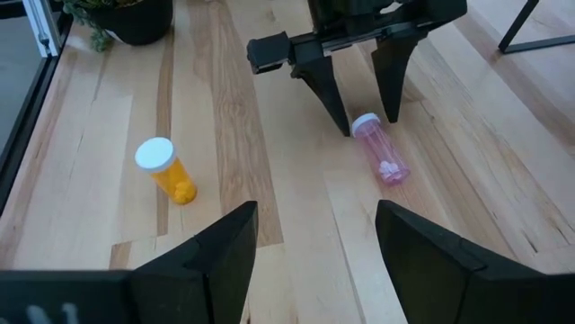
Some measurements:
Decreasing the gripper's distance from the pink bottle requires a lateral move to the right.
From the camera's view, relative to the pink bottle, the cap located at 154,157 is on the left.
